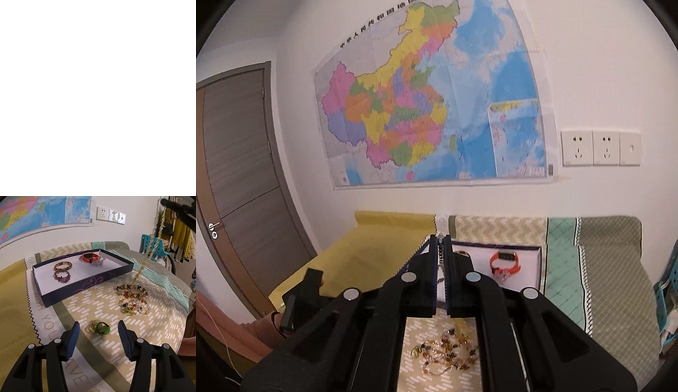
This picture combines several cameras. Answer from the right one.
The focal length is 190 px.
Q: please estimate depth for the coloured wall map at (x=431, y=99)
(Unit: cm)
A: 46.4 centimeters.
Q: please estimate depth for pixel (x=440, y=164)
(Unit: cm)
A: 53.6 centimeters.
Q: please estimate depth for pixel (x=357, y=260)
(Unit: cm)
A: 50.5 centimeters.
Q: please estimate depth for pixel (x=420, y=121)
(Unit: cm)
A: 50.4 centimeters.
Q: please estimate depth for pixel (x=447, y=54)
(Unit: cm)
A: 39.0 centimeters.
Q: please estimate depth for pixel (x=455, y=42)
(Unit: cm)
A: 36.7 centimeters.
